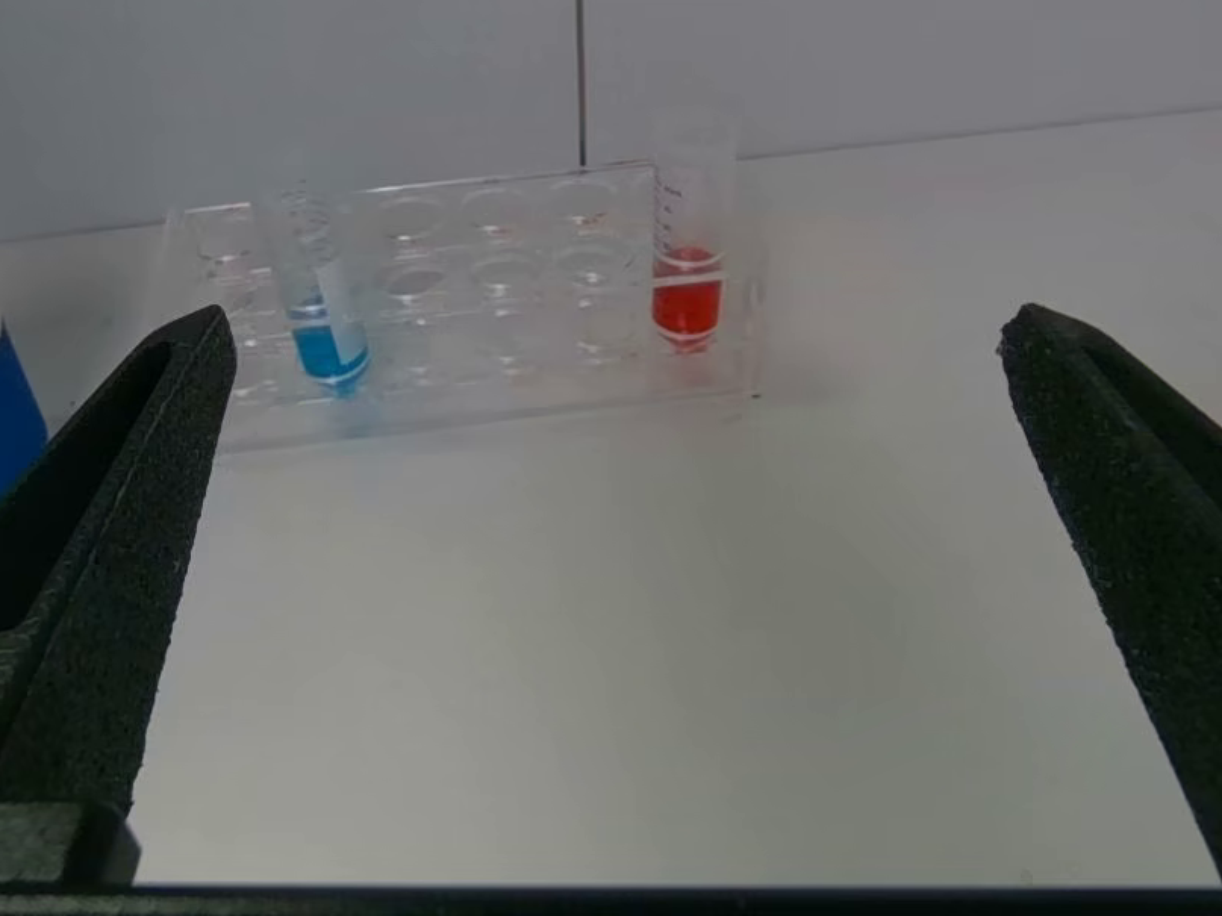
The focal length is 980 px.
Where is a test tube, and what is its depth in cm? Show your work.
Pixel: (700, 289)
Edge pixels: (655, 228), (731, 231)
Apparent size = √((731 − 655)² + (231 − 228)²) = 76 px
Actual size ≈ 2.8 cm
Distance from the camera = focal length × actual size ÷ apparent size = 980 × 2.8 ÷ 76 = 36.1 cm
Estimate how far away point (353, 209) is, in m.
0.523
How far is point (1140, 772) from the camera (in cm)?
31.0
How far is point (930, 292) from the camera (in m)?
0.488
